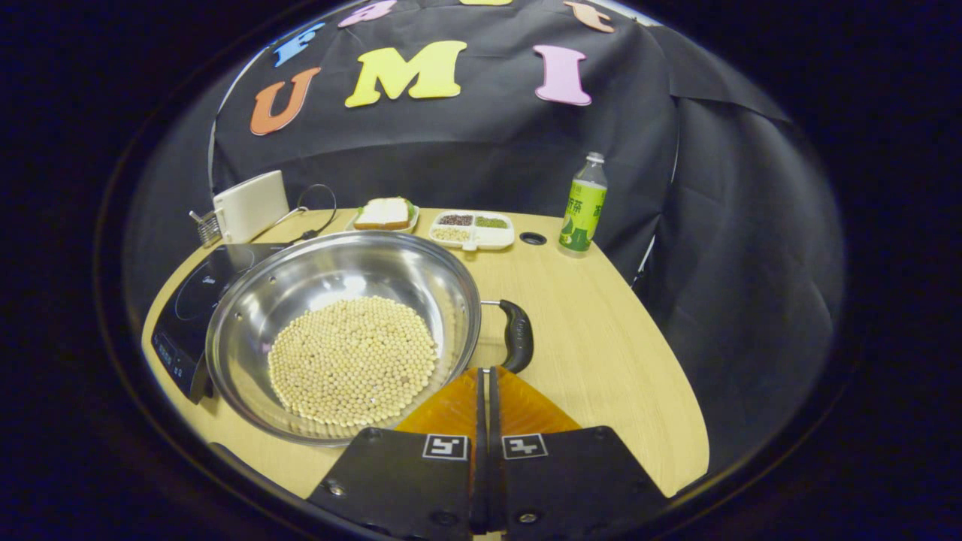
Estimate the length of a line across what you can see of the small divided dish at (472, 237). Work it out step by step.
Real size ≈ 16.6 cm
Opposite edges: (430, 228), (514, 233)
Apparent size = sqrt((514 - 430)^2 + (233 - 228)^2) = 84 px
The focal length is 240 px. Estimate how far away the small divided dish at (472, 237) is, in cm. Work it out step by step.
Depth = focal length * real size / apparent size = 240 * 16.6 / 84 = 47.4 cm
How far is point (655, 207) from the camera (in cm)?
65.4
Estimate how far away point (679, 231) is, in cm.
56.7
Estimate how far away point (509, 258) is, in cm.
40.3
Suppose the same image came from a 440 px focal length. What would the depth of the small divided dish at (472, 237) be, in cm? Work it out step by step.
Depth = focal length * real size / apparent size = 440 * 16.6 / 84 = 87.0 cm
